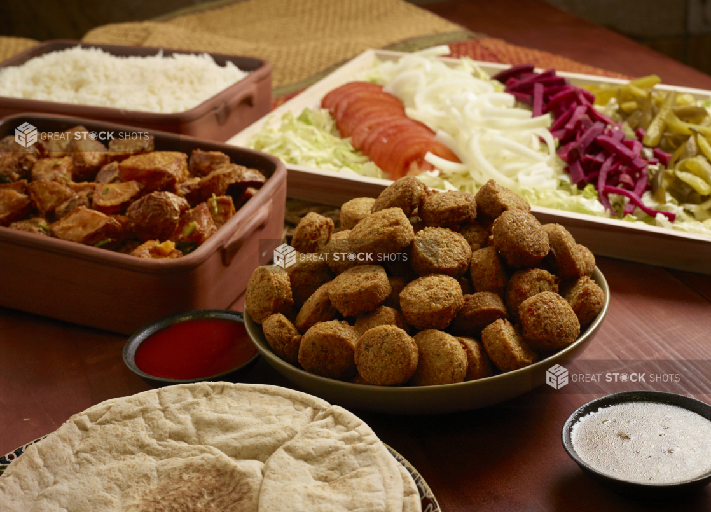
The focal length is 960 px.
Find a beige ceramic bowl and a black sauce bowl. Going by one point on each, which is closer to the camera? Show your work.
Beige ceramic bowl: at (435, 392), depth ≈ 61.6 cm
Black sauce bowl: at (179, 319), depth ≈ 72.5 cm
Depths: 61.6 < 72.5
Answer: beige ceramic bowl
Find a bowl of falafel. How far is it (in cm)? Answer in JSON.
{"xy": [427, 301], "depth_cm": 64.0}
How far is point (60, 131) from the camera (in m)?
0.90
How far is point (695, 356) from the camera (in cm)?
73.4
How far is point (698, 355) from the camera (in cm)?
73.5
